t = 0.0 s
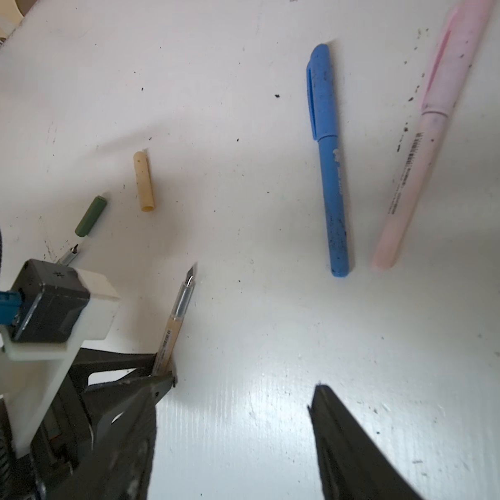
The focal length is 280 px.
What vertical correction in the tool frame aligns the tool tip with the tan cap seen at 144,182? Up 1.4 cm.
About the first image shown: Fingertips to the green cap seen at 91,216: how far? 29.5 cm.
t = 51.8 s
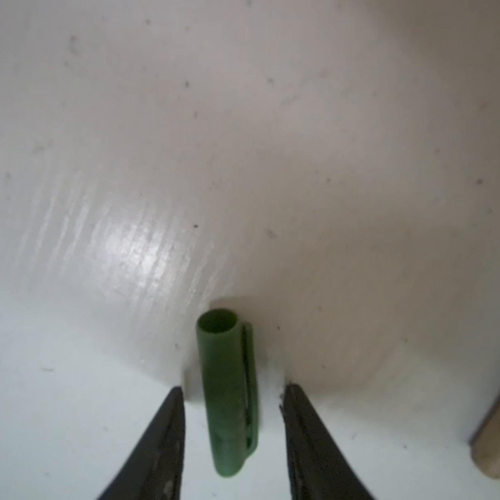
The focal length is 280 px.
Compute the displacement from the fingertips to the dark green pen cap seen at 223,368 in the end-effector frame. Left 0.2 cm; up 2.1 cm; back 0.5 cm.
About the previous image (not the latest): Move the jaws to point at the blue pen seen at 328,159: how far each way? Right 5.9 cm; up 5.3 cm.
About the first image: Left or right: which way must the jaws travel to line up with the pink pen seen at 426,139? Right.
